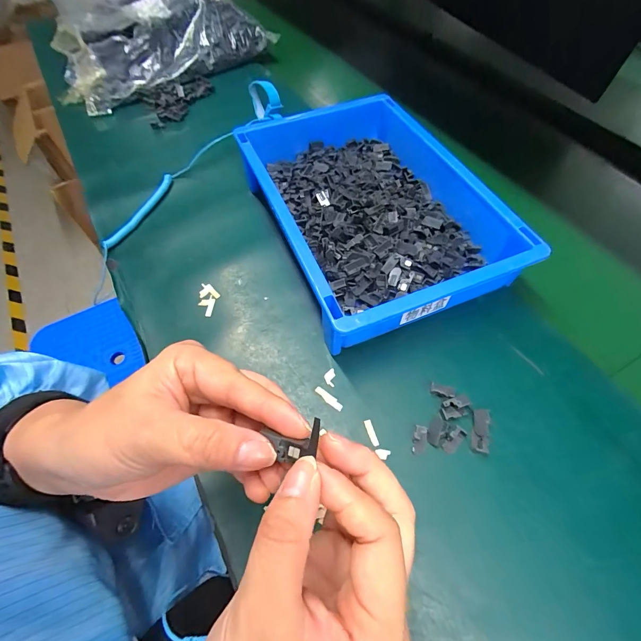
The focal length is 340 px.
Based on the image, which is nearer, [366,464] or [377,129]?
[366,464]

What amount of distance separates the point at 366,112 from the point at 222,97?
301mm

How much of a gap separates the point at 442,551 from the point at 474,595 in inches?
1.16

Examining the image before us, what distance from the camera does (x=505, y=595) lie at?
231 millimetres

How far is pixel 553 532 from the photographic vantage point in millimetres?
245

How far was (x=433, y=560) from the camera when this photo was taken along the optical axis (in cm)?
24.5

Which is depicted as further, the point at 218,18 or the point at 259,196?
the point at 218,18

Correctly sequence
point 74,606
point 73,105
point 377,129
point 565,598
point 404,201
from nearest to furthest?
point 74,606 < point 565,598 < point 404,201 < point 377,129 < point 73,105

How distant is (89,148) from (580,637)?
77.8 centimetres

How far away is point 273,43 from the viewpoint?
0.626 m

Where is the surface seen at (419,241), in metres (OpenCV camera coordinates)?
(0.105, -0.084, 0.365)

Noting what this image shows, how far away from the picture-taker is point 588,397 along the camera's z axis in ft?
0.959

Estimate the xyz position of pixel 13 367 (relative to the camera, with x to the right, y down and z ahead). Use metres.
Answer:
(-0.198, 0.030, 0.222)

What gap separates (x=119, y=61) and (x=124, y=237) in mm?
403

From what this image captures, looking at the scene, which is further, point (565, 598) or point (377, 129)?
point (377, 129)

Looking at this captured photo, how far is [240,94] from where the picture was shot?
577 mm

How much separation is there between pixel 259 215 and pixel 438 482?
36.0 centimetres

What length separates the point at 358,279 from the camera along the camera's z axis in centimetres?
33.2

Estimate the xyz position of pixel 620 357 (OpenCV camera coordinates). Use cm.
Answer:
(27.5, 3.4, 31.5)

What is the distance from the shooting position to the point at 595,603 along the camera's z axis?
224 millimetres

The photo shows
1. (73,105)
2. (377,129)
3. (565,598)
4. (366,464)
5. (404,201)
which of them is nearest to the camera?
(366,464)

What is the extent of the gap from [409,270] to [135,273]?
310mm

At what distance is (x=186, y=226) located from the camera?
0.438 meters
